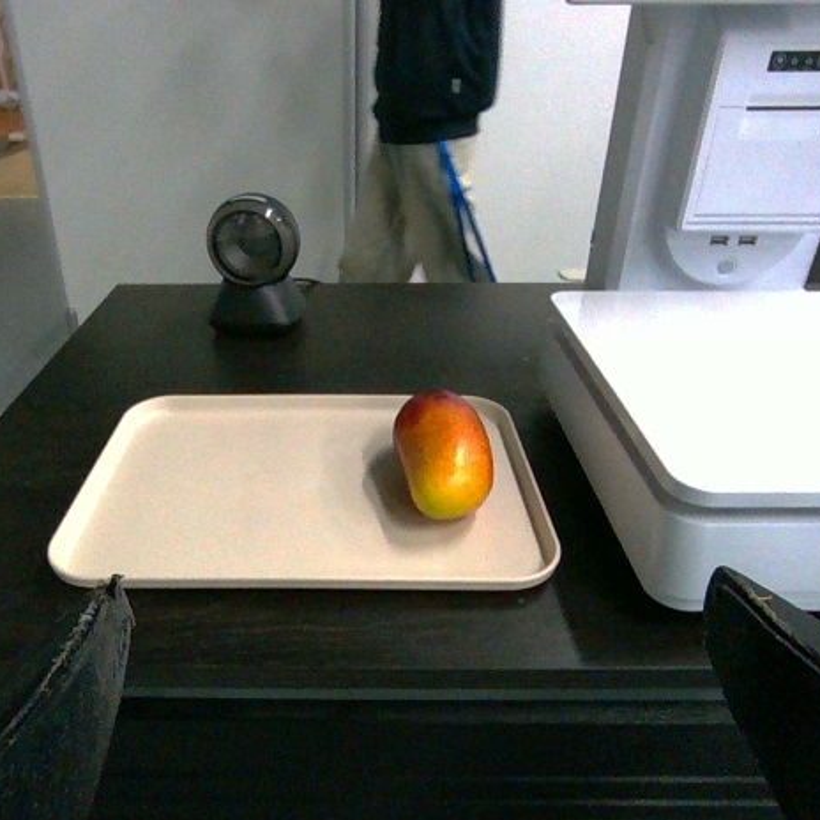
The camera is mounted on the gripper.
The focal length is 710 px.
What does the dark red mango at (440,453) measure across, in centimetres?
5.8
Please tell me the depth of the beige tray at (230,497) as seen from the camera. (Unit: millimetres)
485
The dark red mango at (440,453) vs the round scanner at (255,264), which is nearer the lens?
dark red mango
